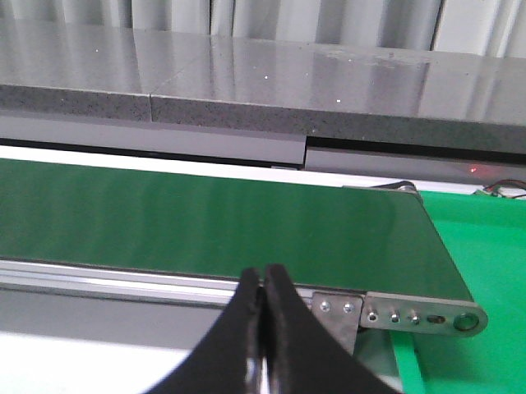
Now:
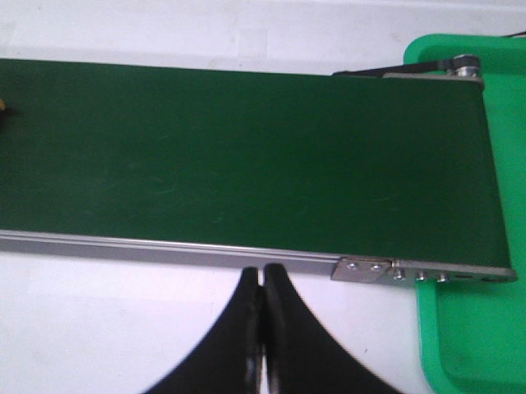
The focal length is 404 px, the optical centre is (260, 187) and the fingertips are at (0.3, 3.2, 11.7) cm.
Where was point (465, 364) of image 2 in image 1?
out of view
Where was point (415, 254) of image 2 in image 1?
[384, 289]
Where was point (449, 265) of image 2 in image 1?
[417, 297]
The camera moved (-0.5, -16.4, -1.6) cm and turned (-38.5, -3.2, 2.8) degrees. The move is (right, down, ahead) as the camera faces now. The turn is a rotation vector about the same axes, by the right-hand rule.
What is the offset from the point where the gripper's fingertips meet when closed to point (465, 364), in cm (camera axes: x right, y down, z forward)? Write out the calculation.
Same point in image 1: out of view, so can't triangulate
Estimated depth ≈ 30.3 cm
Right of the camera ≈ 15.2 cm
Down from the camera ≈ 13.2 cm
Offset = (right, down, depth) - fingertips = (15.2, 13.2, 30.3) - (0.3, 3.2, 11.7) = (14.9, 10.0, 18.6) cm
Would closing now pinch that exact spot? no
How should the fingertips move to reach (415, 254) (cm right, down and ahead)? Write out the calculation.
Same point in image 1: (384, 289)
Lens distortion: small
Without the rotation = (384, 289) rotated by (38.5, 3.2, -2.8) degrees = (418, -4)
Parallax in y = -4 - 254 = -258 px
Pixels from centre = -4 - 187 = -191 px
Depth = (focal length × move down - pixels from centre × move ahead) / parallax = (404 × (-16.4) - (-191) × (-1.6)) / (-258) = (-6625.6 - 305.6) / (-258) = -6931.2 / (-258) = 26.9 cm
Right of the camera = (x - centre x) × depth / focal length = (415 - 260) × 26.9 / 404 = 10.3 cm
Down from the camera = (y - centre y) × depth / focal length = (254 - 187) × 26.9 / 404 = 4.5 cm
Offset = (right, down, depth) - fingertips = (10.3, 4.5, 26.9) - (0.3, 3.2, 11.7) = (10.0, 1.3, 15.2) cm
Would closing now pinch that exact spot? no
